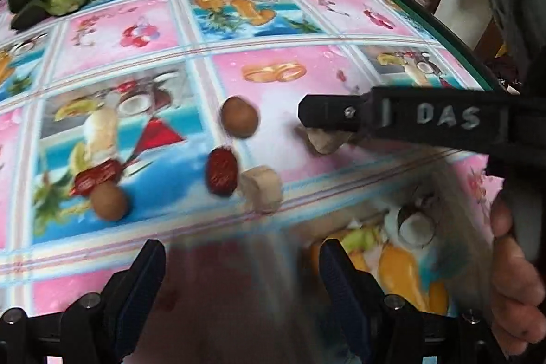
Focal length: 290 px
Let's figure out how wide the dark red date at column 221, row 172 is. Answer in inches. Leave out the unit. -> 0.7
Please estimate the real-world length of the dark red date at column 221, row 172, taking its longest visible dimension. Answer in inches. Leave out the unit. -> 1.1
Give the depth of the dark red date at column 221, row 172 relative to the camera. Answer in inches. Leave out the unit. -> 5.7
